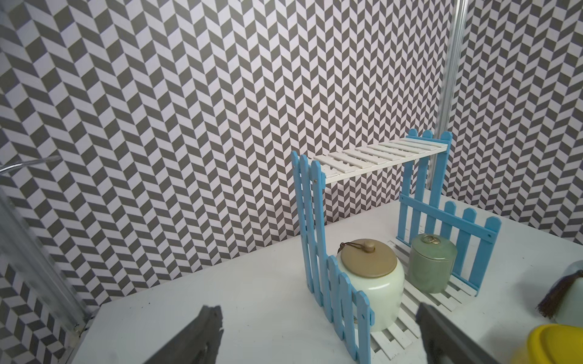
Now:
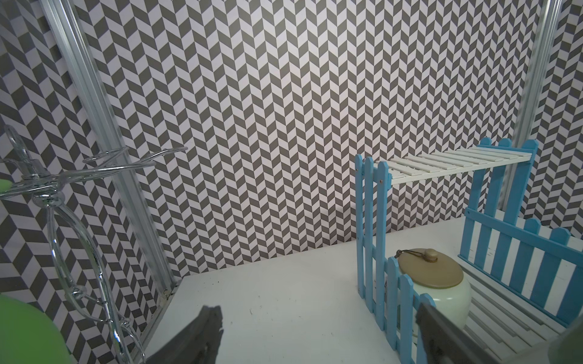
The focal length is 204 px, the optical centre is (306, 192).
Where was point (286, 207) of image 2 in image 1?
[226, 207]
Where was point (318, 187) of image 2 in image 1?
[261, 183]
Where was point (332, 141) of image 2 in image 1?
[272, 133]
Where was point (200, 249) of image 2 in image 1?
[121, 269]
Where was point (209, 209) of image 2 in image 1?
[126, 221]
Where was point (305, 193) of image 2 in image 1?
[247, 190]
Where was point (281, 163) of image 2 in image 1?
[216, 159]
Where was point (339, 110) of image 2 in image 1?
[277, 99]
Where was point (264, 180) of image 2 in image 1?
[196, 181]
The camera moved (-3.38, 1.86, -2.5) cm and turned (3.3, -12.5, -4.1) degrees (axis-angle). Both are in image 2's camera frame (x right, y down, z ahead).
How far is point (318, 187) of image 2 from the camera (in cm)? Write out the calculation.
In image 1: (261, 183)
Lens distortion: small
Corrected for the turn = (261, 183) rotated by (-3.3, 12.5, 4.1) degrees = (307, 193)
Parallax in x = 307 - 318 = -11 px
Pixels from centre = 307 - 306 = 1 px
Depth = (focal length * move right - pixels from centre * move ahead) / parallax = (204 * (-3.38) - 1 * (-2.5)) / (-11) = (-689.52 - (-2.5)) / (-11) = -687.02 / (-11) = 62.5 cm
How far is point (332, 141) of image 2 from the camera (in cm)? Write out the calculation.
In image 1: (272, 133)
Lens distortion: small
Corrected for the turn = (272, 133) rotated by (-3.3, 12.5, 4.1) degrees = (321, 145)
Parallax in x = 321 - 332 = -11 px
Pixels from centre = 321 - 306 = 15 px
Depth = (focal length * move right - pixels from centre * move ahead) / parallax = (204 * (-3.38) - 15 * (-2.5)) / (-11) = (-689.52 - (-37.5)) / (-11) = -652.02 / (-11) = 59.3 cm
